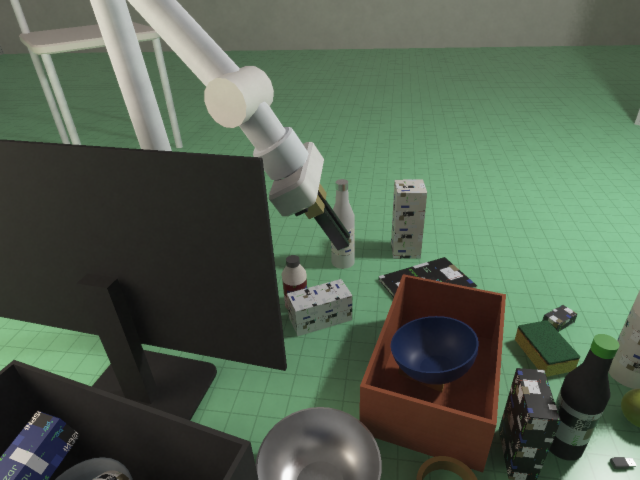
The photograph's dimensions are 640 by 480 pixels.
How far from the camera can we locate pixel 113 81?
301.1cm

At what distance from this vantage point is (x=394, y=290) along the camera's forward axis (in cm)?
105.2

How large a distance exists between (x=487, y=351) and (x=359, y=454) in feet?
1.159

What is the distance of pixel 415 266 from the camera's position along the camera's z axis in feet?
3.697

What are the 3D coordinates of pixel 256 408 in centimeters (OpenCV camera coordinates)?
(-11.5, 30.4, 81.0)

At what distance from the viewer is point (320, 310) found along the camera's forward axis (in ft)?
3.086

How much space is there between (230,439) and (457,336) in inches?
17.26

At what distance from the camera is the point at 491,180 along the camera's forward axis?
1.540 meters

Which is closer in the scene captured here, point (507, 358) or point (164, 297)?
point (164, 297)

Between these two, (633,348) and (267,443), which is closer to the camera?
(267,443)

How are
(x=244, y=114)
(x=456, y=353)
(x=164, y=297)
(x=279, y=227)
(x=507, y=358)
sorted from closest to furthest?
(x=244, y=114) < (x=164, y=297) < (x=456, y=353) < (x=507, y=358) < (x=279, y=227)

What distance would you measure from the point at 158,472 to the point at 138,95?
0.571 metres

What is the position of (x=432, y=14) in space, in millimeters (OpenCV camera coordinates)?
(854, -1713, 3406)

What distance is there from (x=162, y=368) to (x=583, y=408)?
729mm

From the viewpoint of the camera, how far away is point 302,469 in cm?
70.7

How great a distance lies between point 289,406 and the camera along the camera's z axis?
2.658 feet

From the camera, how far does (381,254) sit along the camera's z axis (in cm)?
119.7
